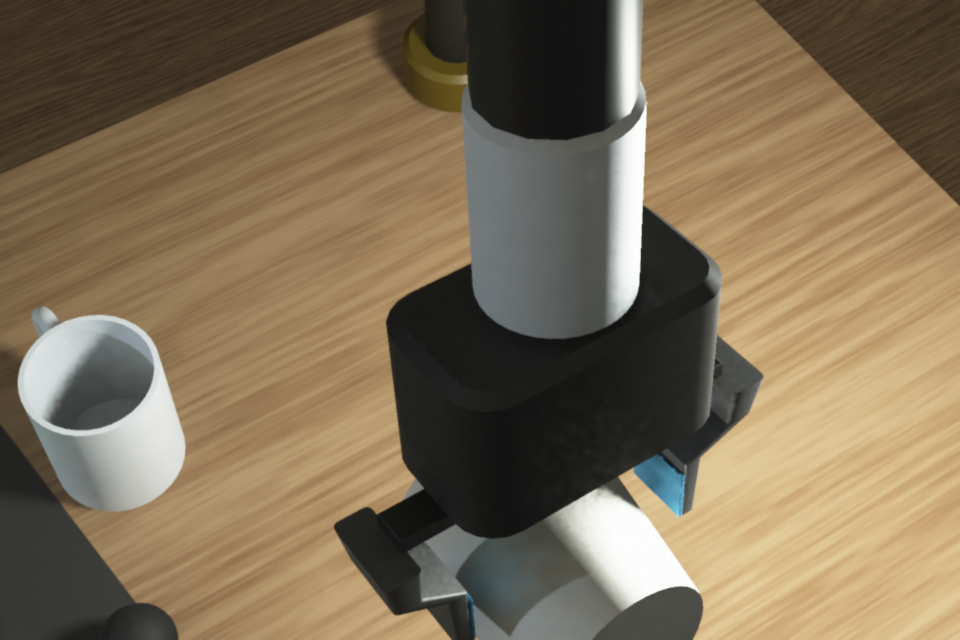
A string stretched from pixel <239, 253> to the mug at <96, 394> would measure 130 mm.
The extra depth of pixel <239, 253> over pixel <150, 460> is 122 mm.
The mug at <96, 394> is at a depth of 852 mm.
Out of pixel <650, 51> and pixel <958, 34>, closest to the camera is pixel <650, 51>.
